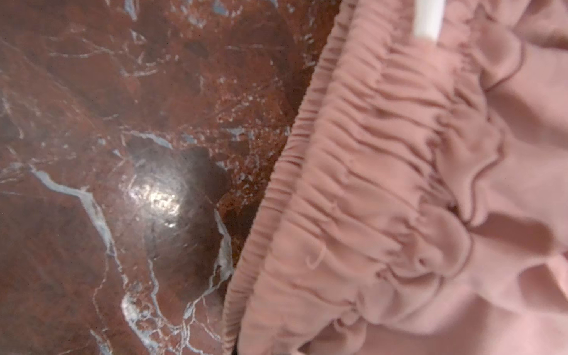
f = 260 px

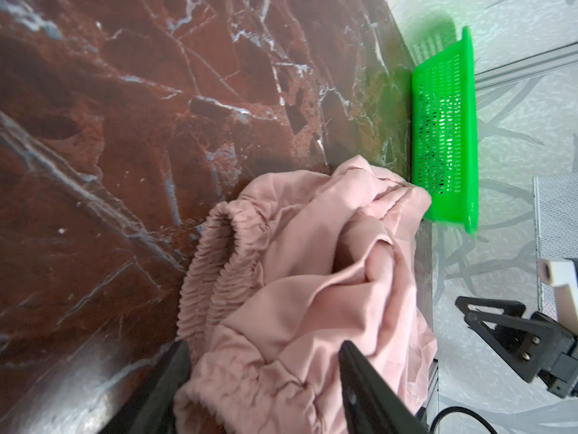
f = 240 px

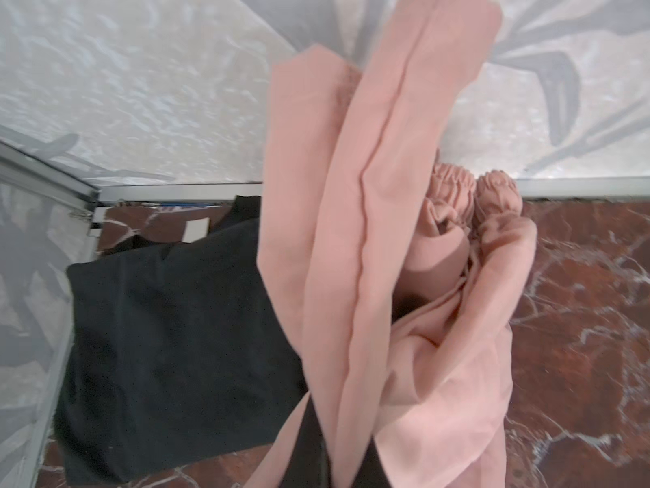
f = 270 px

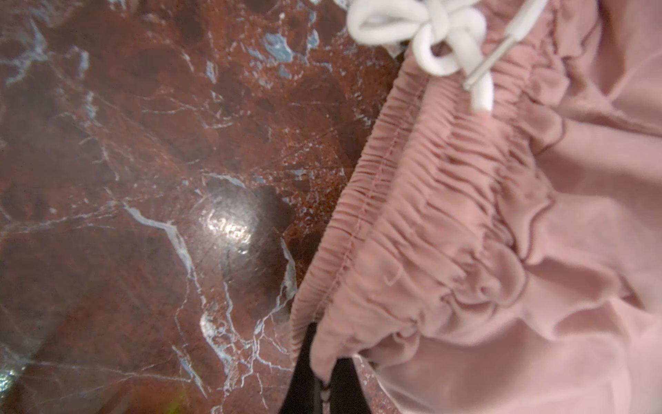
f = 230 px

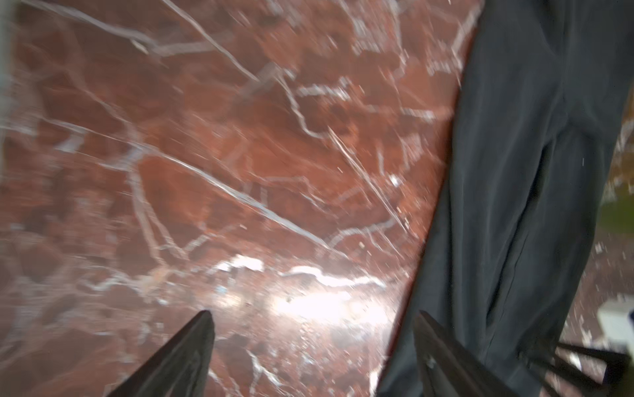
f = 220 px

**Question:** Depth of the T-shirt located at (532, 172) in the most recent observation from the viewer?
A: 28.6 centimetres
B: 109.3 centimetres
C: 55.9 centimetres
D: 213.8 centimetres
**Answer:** A

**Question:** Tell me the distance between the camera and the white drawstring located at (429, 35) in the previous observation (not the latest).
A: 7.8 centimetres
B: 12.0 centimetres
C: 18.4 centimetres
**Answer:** A

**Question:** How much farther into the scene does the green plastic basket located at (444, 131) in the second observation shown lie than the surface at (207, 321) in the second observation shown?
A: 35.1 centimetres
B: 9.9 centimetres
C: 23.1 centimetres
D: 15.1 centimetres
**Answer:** A

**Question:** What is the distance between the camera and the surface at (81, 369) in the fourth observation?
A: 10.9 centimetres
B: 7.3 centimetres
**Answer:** A

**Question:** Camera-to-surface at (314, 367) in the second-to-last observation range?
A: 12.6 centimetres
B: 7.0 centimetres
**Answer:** B

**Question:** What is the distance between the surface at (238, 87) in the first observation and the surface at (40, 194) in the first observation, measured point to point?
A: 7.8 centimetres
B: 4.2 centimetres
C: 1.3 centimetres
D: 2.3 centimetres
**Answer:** A

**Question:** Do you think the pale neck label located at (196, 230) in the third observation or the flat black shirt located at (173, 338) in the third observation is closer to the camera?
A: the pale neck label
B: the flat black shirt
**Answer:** B

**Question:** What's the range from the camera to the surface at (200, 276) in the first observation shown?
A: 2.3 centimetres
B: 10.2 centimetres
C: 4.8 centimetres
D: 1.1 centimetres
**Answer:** B

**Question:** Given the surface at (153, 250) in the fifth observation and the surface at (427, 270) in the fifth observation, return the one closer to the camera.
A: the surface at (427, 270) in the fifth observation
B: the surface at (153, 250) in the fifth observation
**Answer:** B

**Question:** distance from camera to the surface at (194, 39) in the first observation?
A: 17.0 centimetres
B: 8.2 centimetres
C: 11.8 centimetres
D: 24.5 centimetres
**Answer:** B

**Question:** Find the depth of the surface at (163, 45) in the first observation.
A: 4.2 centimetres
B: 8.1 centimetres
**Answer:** B

